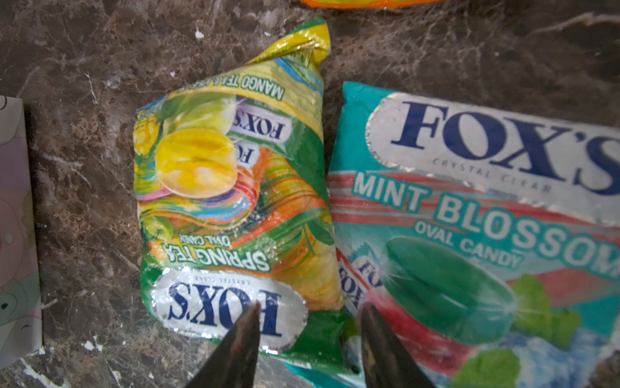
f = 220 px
sensor-to-yellow-green pouch at pixel <231, 201> distance: 4.1 inches
pixel <455, 153> depth estimate: 3.4 inches
range the yellow-green pouch at pixel <231, 201> to the teal pouch at pixel <470, 235>: 4.0 inches
real distance pixel <434, 27> to pixel <96, 364>: 13.2 inches
the teal pouch at pixel <470, 235> depth: 3.3 inches
pixel <96, 364> observed depth: 7.2 inches
pixel <294, 12>/pixel <182, 350> farther from lens: pixel <182, 350>
pixel <434, 27> camera depth: 4.4 inches
